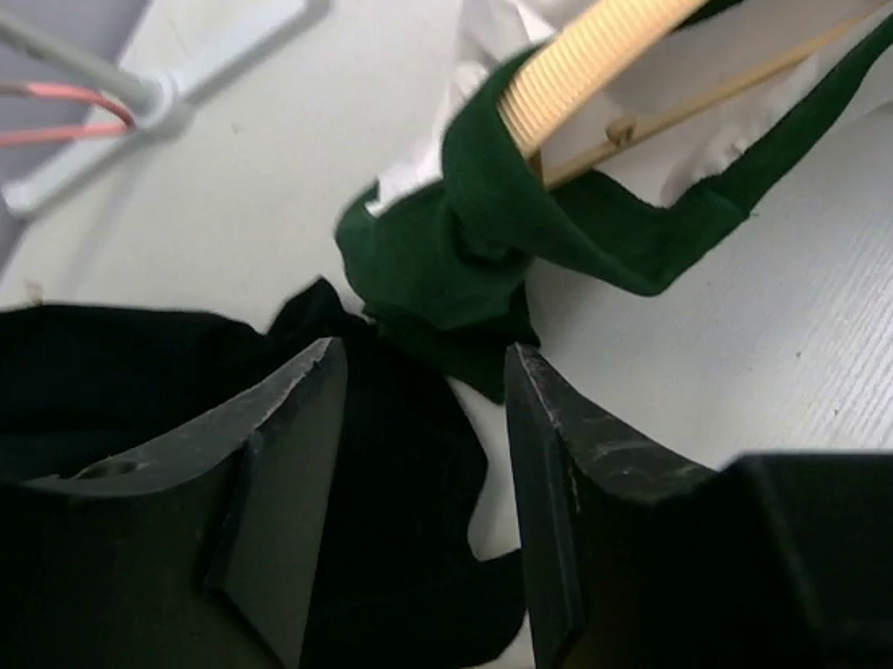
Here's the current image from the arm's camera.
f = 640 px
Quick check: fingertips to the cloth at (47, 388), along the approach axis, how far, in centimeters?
9.5
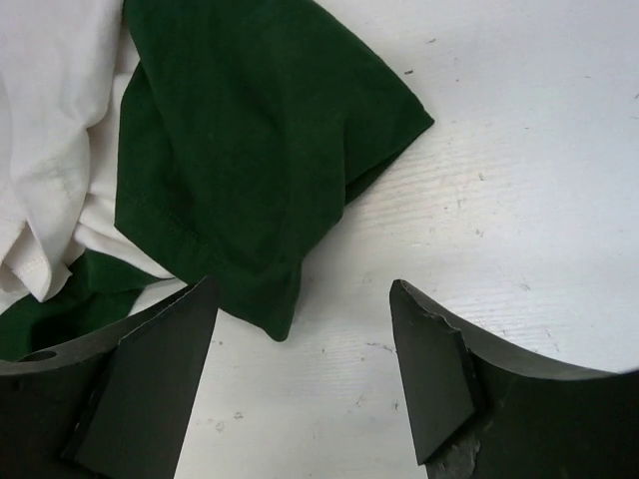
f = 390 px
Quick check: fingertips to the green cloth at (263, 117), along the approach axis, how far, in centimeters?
10.8
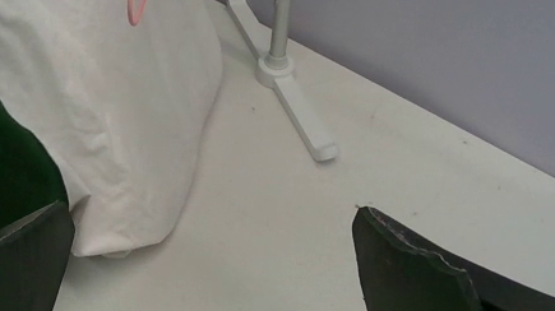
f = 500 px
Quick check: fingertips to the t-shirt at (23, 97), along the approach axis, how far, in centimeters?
21.2
